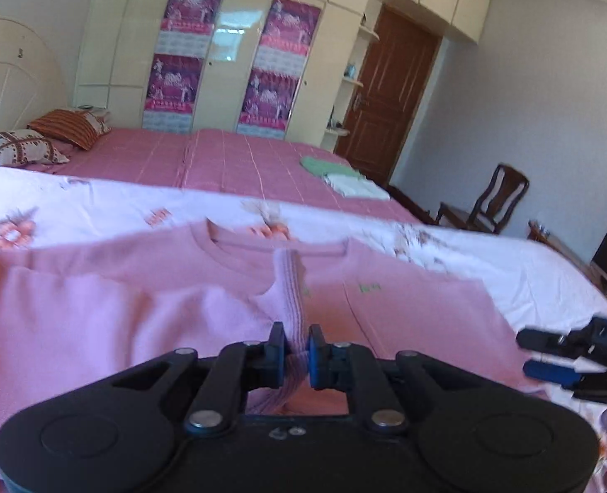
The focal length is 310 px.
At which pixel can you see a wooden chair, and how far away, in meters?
(493, 204), 2.200 meters

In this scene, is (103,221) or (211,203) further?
(211,203)

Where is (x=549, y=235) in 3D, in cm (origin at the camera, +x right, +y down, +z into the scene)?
(164.1, -8.9, 157.8)

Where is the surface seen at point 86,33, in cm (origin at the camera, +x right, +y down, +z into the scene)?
(-149.4, -151.3, 135.4)

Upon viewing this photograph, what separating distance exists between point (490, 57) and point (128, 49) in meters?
3.023

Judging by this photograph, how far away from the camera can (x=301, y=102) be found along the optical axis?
225.2 cm

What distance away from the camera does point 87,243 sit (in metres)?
0.219

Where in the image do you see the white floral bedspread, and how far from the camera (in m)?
[99, 200], 0.284 m

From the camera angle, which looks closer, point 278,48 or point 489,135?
point 278,48

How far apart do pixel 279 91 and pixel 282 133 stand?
350 millimetres

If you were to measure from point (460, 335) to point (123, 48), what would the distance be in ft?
7.907

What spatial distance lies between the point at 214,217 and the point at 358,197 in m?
1.044

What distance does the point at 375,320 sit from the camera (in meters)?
0.236

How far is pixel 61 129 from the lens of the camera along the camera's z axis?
3.338ft

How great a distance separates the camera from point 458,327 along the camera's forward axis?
25.5 centimetres

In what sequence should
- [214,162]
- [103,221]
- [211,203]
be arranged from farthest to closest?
[214,162], [211,203], [103,221]

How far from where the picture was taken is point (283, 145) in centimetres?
176.5

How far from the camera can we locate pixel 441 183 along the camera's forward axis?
2835mm

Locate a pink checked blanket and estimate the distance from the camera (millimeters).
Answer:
(231, 163), 1257 millimeters

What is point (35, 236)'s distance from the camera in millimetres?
205

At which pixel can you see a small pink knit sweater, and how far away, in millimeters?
(120, 308), 158 millimeters
